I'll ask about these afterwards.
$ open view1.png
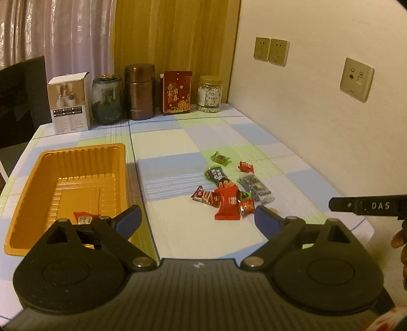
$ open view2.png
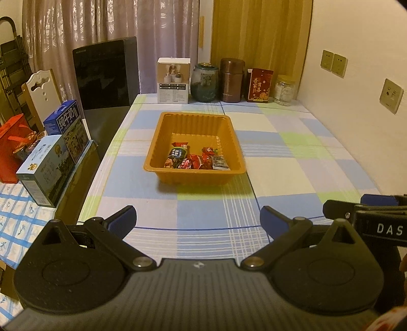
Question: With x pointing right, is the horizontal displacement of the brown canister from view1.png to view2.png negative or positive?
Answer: Positive

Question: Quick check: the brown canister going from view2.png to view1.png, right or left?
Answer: Left

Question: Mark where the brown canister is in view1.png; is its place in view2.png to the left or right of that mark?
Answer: Right

